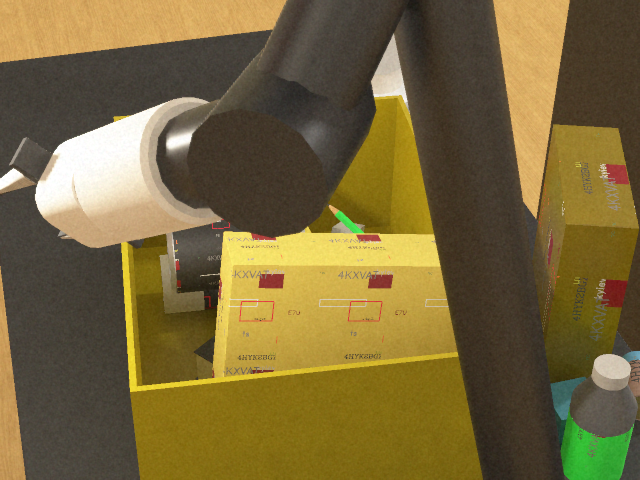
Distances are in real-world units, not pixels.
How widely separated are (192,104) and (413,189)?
2.127 feet

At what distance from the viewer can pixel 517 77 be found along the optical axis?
3.139 m

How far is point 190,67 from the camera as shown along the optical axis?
163.7 cm

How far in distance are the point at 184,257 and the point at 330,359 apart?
15.7 cm

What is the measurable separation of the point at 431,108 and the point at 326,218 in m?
0.763

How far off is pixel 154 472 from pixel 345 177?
45.7 cm

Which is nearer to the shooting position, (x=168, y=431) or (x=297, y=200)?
(x=297, y=200)

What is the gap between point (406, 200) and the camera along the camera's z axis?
124.9 centimetres

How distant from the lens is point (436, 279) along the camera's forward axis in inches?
38.90

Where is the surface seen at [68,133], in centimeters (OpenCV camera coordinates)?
(-31.7, -13.4, 149.8)

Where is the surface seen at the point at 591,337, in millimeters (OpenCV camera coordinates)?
(245, 88, 1073)

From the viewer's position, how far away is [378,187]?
1.312 metres

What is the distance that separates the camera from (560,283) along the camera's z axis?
103.9 centimetres

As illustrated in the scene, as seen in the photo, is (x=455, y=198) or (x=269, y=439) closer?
(x=455, y=198)

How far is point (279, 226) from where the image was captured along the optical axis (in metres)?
0.514

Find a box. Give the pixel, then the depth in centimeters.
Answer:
(583, 247), 101.3 centimeters

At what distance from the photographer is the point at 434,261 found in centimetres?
99.0
